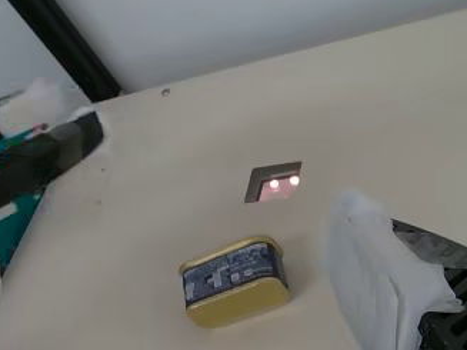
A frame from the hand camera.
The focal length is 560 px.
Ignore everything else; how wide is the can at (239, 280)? My estimate is 9.4 cm.
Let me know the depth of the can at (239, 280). Roughly 50.9 cm.
